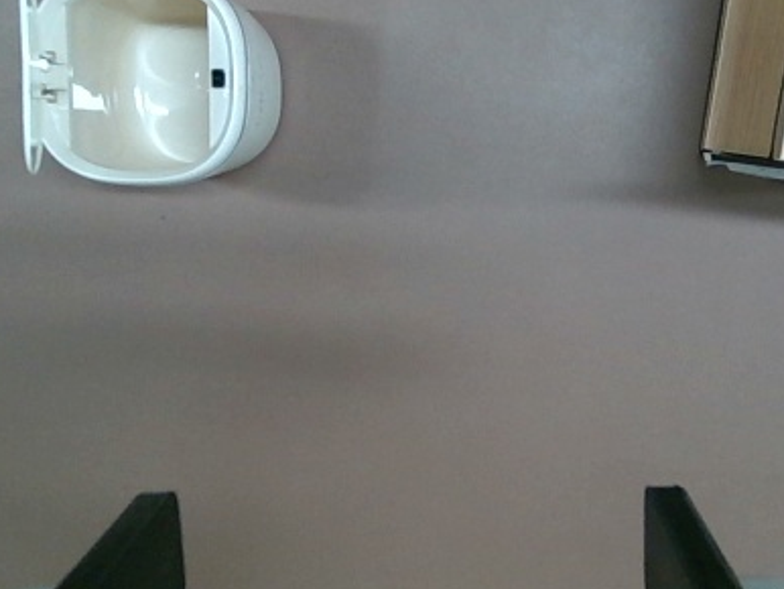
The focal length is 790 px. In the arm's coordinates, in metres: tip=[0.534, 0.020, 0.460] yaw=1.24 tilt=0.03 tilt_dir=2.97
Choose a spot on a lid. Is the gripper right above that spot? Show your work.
Lid: at (29, 37)
Where the gripper would land: (463, 220)
Error right in the image ≈ -0.243 m
Error up in the image ≈ 0.129 m
Image right, in the arm's axes = (cos(yaw), sin(yaw)) = (cos(1.24), sin(1.24)) = (0.325, 0.946)
Image up, in the arm's axes = (-sin(yaw), cos(yaw)) = (-0.946, 0.325)
Move = error right × image right + error up × image up = -0.243 × (0.325, 0.946) + 0.129 × (-0.946, 0.325) = (-0.201, -0.188) m
Target = tip + move = (0.534, 0.020) + (-0.201, -0.188) = (0.333, -0.168) m
Distance to move = √((-0.201)² + (-0.188)²) = 0.275 m
Lined up (within 0.02 m)? 0.275 ≥ 0.02, so no
